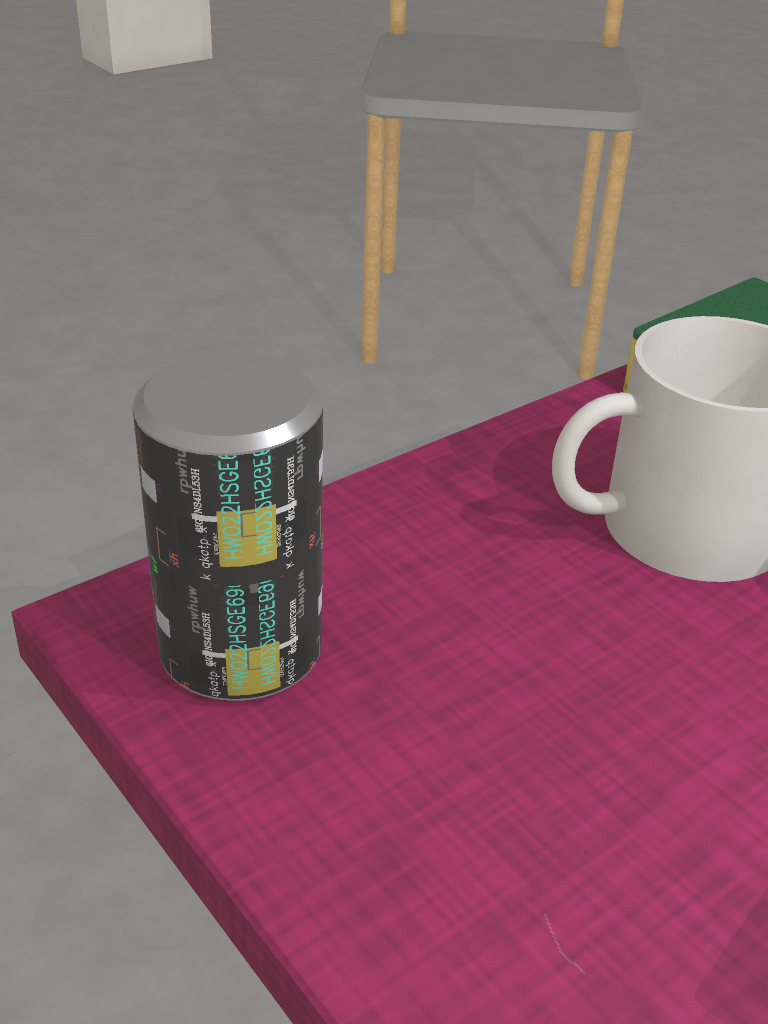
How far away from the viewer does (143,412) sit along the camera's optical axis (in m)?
0.39

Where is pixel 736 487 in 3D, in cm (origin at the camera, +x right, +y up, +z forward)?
(15.0, 1.0, 49.2)

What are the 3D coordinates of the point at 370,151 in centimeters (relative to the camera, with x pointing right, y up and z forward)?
(-2.1, 56.5, 182.0)

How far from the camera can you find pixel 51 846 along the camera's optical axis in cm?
119.3

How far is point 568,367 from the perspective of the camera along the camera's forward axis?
2054 mm

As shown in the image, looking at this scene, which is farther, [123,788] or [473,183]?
[473,183]

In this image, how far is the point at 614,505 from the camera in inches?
20.82

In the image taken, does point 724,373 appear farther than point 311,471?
Yes

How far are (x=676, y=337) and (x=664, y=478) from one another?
7.6 centimetres

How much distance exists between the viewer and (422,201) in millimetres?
2668

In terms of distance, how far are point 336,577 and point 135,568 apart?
0.294ft

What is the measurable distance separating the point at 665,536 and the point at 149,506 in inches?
9.23

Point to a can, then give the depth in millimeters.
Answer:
(233, 521), 397 millimeters

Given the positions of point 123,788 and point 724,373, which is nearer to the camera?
point 123,788

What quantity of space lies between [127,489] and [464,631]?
1.29m

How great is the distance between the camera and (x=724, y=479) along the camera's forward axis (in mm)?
491

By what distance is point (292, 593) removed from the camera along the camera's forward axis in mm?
428

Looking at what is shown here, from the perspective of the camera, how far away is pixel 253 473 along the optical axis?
1.270ft
